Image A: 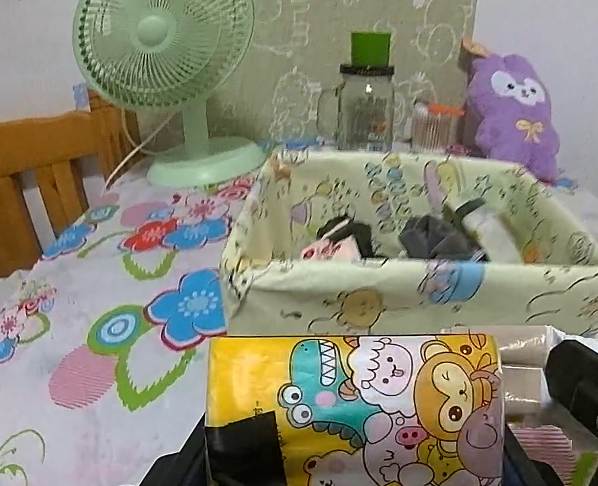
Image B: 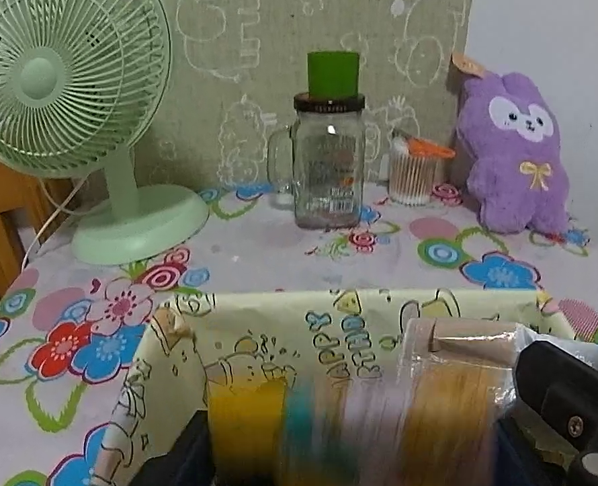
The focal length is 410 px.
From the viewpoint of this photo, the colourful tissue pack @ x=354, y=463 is 3.4 inches away.
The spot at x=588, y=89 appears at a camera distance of 19.1 inches.
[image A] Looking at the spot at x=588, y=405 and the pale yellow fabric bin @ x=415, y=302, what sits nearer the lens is the spot at x=588, y=405.
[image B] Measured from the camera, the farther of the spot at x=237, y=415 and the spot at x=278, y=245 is the spot at x=278, y=245.
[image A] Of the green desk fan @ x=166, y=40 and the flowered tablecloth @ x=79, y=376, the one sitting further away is the green desk fan.
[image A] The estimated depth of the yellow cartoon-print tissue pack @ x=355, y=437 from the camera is 3.5 inches.
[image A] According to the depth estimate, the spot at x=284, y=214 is 12.1 inches from the camera.
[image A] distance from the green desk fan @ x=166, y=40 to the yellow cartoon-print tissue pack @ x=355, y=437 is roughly 17.5 inches
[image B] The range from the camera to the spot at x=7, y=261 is 23.2 inches.
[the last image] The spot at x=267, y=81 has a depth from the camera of 20.1 inches.
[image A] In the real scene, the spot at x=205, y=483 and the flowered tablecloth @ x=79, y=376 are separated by 8.6 inches, point to point.
